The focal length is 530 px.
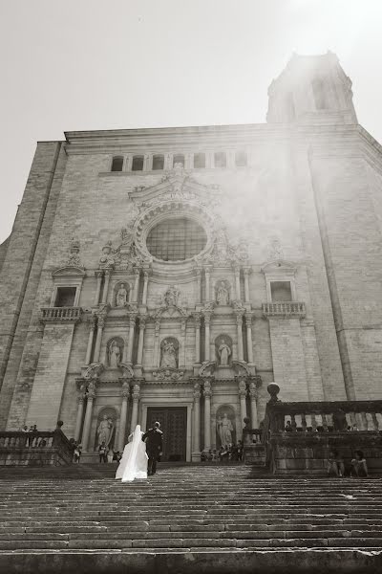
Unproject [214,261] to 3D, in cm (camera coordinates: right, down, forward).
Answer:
(99, -108, 2250)

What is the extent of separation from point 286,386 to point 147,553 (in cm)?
1382

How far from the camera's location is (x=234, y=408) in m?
19.0

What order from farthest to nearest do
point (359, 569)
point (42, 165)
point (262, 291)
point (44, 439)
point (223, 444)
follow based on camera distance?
point (42, 165) > point (262, 291) > point (223, 444) > point (44, 439) > point (359, 569)

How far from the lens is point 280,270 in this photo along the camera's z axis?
72.0 feet

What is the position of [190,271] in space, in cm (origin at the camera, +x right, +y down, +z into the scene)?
(-2, -66, 2233)

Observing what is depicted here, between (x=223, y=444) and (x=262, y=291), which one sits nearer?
(x=223, y=444)

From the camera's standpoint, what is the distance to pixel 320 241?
23.3 meters

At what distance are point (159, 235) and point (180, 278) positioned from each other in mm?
2981

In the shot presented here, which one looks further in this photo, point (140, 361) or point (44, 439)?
point (140, 361)

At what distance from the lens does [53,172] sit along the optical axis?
2691cm

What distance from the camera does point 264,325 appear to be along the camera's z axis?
20.8 m

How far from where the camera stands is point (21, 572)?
18.8ft

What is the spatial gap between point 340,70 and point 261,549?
29.4 meters

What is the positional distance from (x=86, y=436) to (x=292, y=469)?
370 inches

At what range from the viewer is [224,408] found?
19.1 m

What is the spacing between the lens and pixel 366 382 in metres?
19.0

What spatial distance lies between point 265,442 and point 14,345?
11577 mm

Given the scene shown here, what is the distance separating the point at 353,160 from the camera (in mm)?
25328

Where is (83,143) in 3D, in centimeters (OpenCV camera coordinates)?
(-565, -756, 2784)

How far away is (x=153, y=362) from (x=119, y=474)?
9.14 meters

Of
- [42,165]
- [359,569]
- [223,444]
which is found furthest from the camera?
[42,165]
